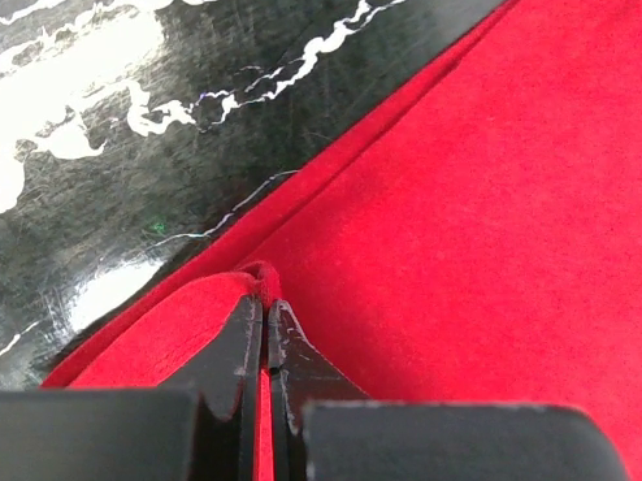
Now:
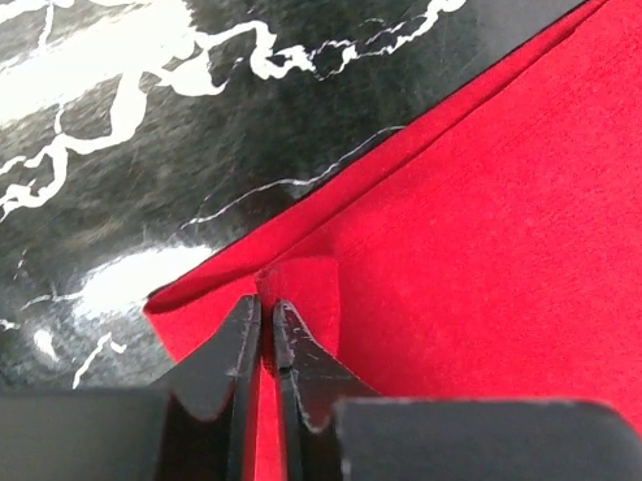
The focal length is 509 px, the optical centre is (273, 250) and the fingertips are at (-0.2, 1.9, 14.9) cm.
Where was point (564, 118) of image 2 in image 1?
[461, 150]
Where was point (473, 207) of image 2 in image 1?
[381, 243]
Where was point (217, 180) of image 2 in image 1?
[110, 240]
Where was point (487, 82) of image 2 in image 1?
[377, 120]
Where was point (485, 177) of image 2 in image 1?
[387, 213]
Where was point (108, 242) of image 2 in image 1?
[7, 310]
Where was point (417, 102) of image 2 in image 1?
[307, 145]
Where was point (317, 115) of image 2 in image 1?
[204, 167]
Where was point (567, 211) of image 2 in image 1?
[479, 239]
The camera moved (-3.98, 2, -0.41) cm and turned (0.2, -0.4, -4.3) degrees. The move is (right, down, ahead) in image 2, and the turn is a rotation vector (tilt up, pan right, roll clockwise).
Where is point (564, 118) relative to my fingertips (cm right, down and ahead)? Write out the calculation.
Same point in image 1: (461, 150)
Lens distortion: small
Corrected for the turn = (461, 150) rotated by (-0.2, 0.4, 4.3) degrees = (472, 166)
Shift in x = 472 - 564 = -92 px
Pixels from centre = 472 - 273 = 199 px
Depth = (focal length × move right - pixels from centre × move ahead) / shift = (509 × (-3.98) - 199 × (-0.41)) / (-92) = (-2025.82 - (-81.59)) / (-92) = -1944.23 / (-92) = 21.1 cm
Right of the camera ≈ 12.2 cm
Down from the camera ≈ -5.6 cm
Offset = (right, down, depth) - fingertips = (12.2, -5.6, 21.1) - (-0.2, 1.9, 14.9) = (12.4, -7.5, 6.2) cm
Would the fingertips close on that exact spot? no
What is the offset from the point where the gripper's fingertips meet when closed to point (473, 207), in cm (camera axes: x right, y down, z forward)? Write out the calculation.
Same point in image 1: (381, 243)
Lens distortion: small
Corrected for the turn = (381, 243) rotated by (-0.2, 0.4, 4.3) degrees = (385, 253)
Shift in x = 385 - 473 = -88 px
Pixels from centre = 385 - 273 = 112 px
Depth = (focal length × move right - pixels from centre × move ahead) / shift = (509 × (-3.98) - 112 × (-0.41)) / (-88) = (-2025.82 - (-45.92)) / (-88) = -1979.9 / (-88) = 22.5 cm
Right of the camera = (x - centre x) × depth / focal length = (473 - 273) × 22.5 / 509 = 8.8 cm
Down from the camera = (y - centre y) × depth / focal length = (207 - 250) × 22.5 / 509 = -1.9 cm
Offset = (right, down, depth) - fingertips = (8.8, -1.9, 22.5) - (-0.2, 1.9, 14.9) = (9.0, -3.8, 7.6) cm
Would the fingertips close on that exact spot? no
